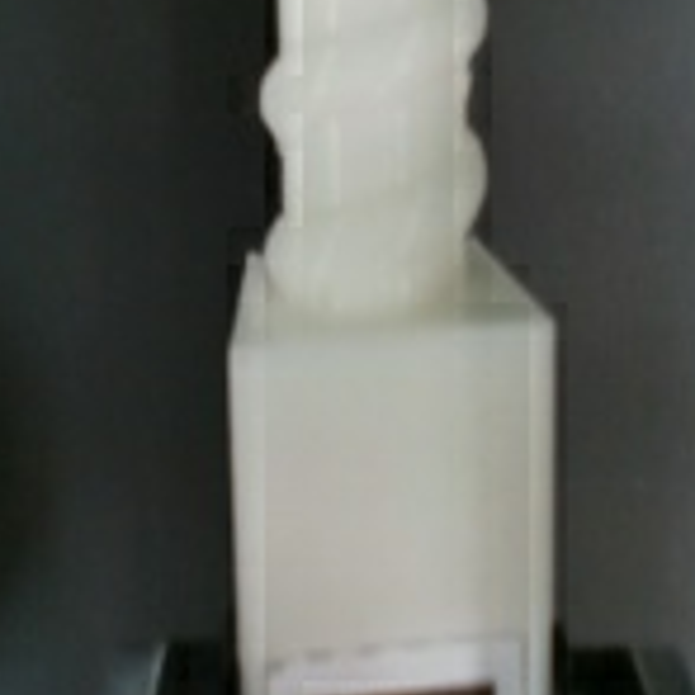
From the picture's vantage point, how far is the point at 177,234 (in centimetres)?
10.4

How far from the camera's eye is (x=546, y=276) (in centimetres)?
10.6

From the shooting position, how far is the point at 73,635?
0.114m

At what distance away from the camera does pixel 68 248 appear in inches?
4.10

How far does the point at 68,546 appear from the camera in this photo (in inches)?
4.38

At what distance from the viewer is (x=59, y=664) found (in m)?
0.114

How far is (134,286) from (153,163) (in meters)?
0.010

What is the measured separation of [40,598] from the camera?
0.113 metres

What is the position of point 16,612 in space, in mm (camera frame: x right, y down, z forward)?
(-49, 22, 113)

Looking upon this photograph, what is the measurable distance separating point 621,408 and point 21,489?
88 millimetres

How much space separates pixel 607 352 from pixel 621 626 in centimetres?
2.5

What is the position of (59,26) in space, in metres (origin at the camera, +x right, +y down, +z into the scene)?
(-0.039, -0.024, 0.099)

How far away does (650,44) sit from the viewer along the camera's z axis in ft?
0.331

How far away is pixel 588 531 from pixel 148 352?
66 mm
